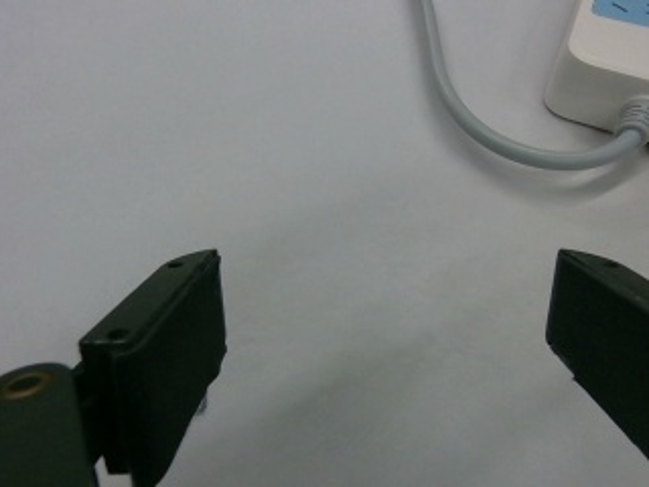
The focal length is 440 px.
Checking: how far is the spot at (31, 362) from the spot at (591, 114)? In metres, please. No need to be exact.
0.23
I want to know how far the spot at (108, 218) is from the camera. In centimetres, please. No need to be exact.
18
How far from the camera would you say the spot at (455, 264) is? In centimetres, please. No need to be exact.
15
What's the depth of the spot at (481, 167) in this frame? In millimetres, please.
177
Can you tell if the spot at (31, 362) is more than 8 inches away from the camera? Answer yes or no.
No
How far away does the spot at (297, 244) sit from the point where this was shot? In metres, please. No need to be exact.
0.16
